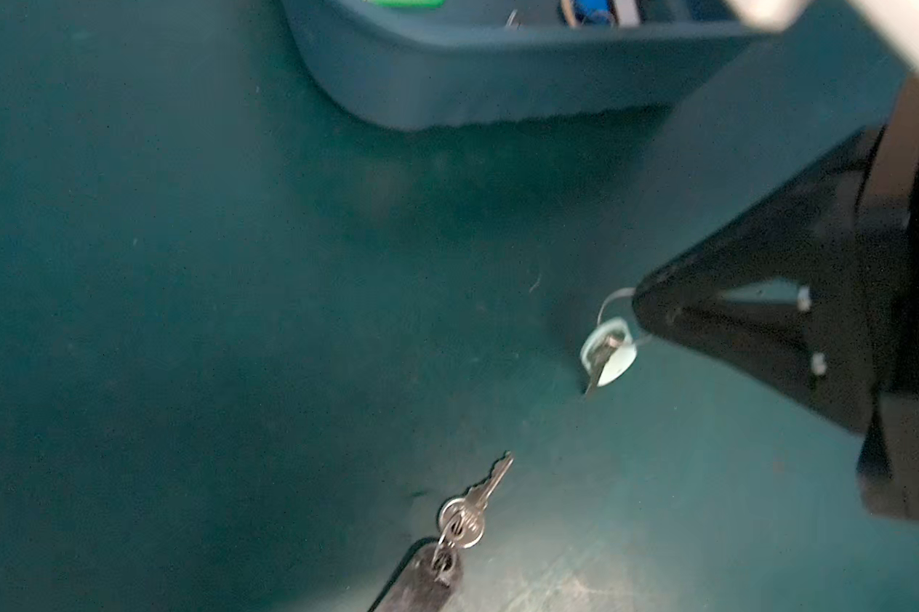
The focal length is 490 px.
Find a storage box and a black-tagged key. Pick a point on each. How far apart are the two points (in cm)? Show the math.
Storage box: pixel (474, 72), depth ≈ 17.1 cm
Black-tagged key: pixel (411, 605), depth ≈ 18.2 cm
Offset in the image plane ≈ 18.1 cm
Depth offset = 18.2 - 17.1 = 1.1 cm
Total distance = √(offset in the image plane² + depth offset²) = √(18.1² + 1.1²) = 18.1 cm
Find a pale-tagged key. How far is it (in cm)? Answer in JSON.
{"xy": [608, 352], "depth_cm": 21.1}
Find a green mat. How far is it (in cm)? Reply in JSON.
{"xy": [22, 345], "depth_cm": 15.7}
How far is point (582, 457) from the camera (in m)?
0.215
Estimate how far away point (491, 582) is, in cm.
19.3
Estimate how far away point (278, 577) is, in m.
0.169
